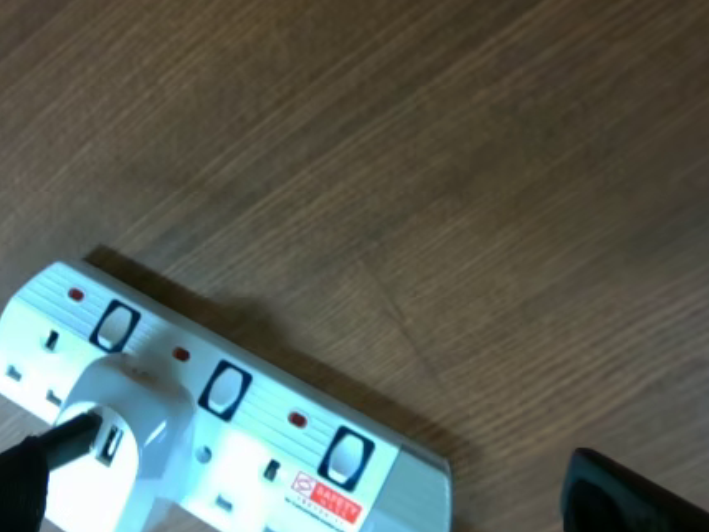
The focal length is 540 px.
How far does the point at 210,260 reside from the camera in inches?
9.14

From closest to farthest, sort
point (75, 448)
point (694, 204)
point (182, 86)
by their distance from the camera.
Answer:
point (75, 448) < point (694, 204) < point (182, 86)

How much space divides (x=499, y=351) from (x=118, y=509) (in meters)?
0.153

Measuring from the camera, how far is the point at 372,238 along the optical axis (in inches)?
8.73

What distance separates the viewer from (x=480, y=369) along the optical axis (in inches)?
8.55

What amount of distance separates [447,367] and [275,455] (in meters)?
0.076

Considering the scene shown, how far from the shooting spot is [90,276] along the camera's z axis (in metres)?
0.222

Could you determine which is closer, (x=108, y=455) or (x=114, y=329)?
(x=108, y=455)

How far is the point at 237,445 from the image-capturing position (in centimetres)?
20.6

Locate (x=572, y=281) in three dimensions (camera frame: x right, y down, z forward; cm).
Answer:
(8.2, 0.6, 21.2)

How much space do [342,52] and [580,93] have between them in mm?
93

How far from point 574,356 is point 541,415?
26 millimetres

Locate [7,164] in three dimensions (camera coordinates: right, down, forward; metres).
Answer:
(-0.169, -0.050, 0.246)

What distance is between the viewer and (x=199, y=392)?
0.684 ft

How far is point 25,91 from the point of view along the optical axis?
0.798 feet

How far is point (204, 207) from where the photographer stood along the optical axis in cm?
23.2

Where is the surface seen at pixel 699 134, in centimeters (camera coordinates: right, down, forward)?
(12.3, -4.7, 20.4)

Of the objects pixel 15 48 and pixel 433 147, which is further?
pixel 15 48

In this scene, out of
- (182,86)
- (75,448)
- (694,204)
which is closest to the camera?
(75,448)

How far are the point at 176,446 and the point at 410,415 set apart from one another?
9.4 centimetres

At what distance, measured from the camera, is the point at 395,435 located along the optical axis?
21.2cm

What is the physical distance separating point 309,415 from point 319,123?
119 millimetres

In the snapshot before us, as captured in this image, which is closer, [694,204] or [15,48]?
[694,204]
